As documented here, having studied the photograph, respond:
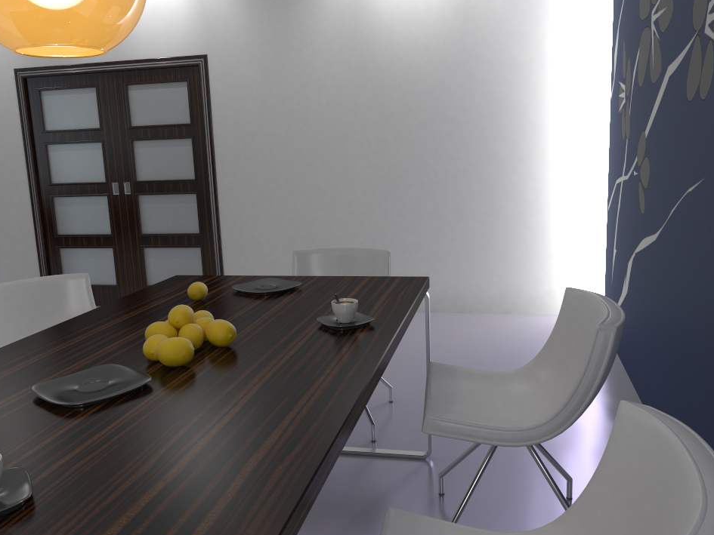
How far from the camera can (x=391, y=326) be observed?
6.58 feet

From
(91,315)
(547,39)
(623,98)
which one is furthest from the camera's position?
(547,39)

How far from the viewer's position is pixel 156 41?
17.5 feet

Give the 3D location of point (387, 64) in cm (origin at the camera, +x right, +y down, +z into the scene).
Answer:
(23, -151, 497)

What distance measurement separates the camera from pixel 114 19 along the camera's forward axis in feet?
4.17

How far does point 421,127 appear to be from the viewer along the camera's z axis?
16.4 feet

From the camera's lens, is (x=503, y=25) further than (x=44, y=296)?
Yes

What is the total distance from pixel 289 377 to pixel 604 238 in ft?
12.6

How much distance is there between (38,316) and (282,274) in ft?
8.82

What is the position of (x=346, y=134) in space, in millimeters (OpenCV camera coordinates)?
(-81, -1019, 5137)

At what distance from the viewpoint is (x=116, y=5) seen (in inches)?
49.4

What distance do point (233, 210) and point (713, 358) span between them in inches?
158

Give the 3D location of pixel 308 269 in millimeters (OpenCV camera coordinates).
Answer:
(-247, 12, 3421)

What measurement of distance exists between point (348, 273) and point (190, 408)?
2019 millimetres

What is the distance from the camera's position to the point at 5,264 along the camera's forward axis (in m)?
6.03

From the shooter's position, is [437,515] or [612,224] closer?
[437,515]

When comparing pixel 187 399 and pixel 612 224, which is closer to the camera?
pixel 187 399

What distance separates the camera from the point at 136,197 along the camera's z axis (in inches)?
222

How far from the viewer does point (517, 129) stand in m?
4.86

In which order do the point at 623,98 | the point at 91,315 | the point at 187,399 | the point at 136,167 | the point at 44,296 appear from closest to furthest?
the point at 187,399 < the point at 91,315 < the point at 44,296 < the point at 623,98 < the point at 136,167

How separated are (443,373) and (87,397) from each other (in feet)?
4.29

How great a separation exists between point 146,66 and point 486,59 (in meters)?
2.68

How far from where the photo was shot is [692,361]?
2.42 metres
